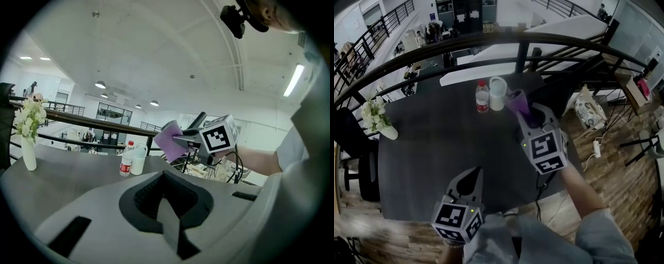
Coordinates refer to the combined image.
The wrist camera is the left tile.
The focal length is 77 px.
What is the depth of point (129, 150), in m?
0.41
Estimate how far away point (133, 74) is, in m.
3.26
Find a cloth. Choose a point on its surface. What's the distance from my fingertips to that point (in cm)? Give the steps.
Where the fingertips would meet: at (169, 167), depth ≈ 11.0 cm
Cloth: at (171, 139), depth ≈ 28.8 cm
Ahead = object depth - fingertip depth = 28.8 - 11.0 = 17.8 cm
Right of the fingertips ≈ 1.7 cm
Down from the fingertips ≈ -2.3 cm
Distance = √(ahead² + right² + down²) = √(17.8² + 1.7² + (-2.3)²) = 18.0 cm
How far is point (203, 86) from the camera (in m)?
3.18
